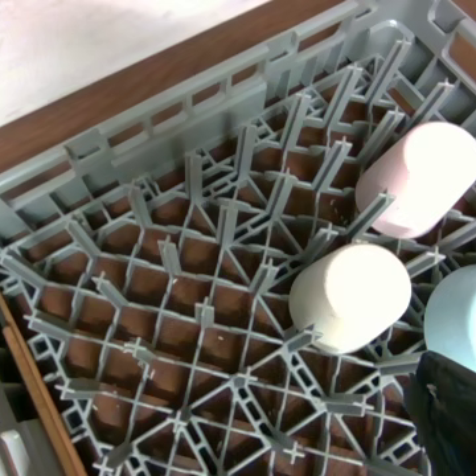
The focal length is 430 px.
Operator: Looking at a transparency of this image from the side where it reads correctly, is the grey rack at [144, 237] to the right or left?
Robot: Left.
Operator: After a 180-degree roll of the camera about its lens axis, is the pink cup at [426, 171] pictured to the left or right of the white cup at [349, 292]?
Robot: Left.
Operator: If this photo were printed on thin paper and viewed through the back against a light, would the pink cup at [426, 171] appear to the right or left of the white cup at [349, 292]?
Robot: Left.
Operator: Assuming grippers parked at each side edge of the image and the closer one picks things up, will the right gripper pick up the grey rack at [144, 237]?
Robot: No.
